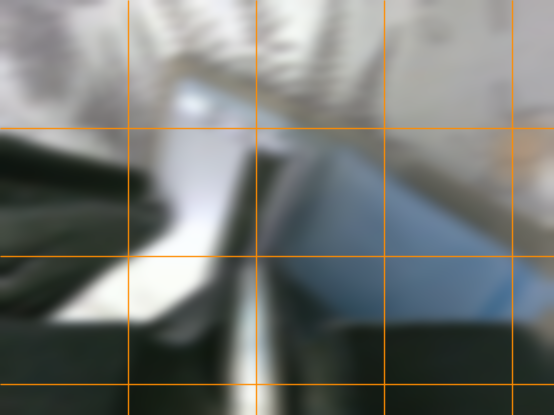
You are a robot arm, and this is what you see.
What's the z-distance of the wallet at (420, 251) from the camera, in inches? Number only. 4.5
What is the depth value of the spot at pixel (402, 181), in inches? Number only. 4.9
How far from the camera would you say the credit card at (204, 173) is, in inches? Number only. 5.8
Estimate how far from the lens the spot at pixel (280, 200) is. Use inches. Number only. 5.3
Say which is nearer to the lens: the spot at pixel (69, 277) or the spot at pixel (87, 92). spot at pixel (69, 277)
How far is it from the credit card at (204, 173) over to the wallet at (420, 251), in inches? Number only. 3.3
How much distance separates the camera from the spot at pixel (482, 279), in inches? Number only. 4.1
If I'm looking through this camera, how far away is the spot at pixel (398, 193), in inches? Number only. 4.7
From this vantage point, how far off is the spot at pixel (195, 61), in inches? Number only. 5.8
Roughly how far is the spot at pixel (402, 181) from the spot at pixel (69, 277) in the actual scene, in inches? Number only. 5.0
